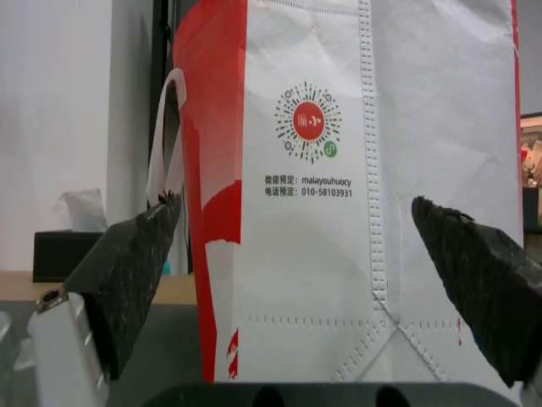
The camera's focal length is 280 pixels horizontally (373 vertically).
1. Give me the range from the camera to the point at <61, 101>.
82.0 cm.
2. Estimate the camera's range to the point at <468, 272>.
9.0 cm.
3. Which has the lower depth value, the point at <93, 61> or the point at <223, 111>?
The point at <223, 111>.
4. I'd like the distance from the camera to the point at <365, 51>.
20.0 cm.
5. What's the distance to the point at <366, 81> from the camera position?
19.6 cm.
